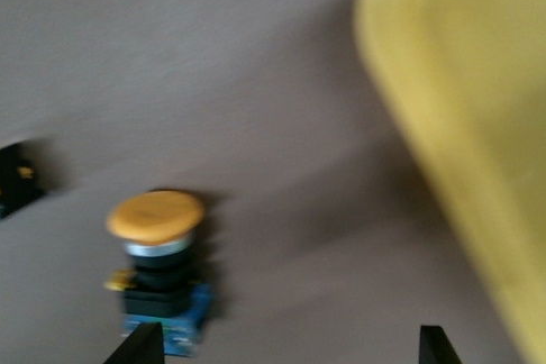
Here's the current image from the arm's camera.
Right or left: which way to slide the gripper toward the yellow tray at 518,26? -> Right, that's it.
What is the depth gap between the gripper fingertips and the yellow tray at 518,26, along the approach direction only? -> Close to 25 millimeters.
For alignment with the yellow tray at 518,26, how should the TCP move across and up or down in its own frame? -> It's 90 millimeters right and 119 millimeters up.
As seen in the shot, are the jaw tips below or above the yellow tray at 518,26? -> The jaw tips appear below the yellow tray at 518,26 in the shot.
